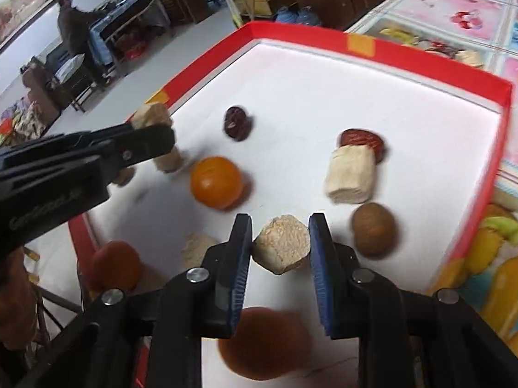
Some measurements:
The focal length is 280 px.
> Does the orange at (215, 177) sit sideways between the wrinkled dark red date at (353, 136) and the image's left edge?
Yes
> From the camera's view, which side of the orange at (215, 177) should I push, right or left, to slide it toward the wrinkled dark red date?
Left
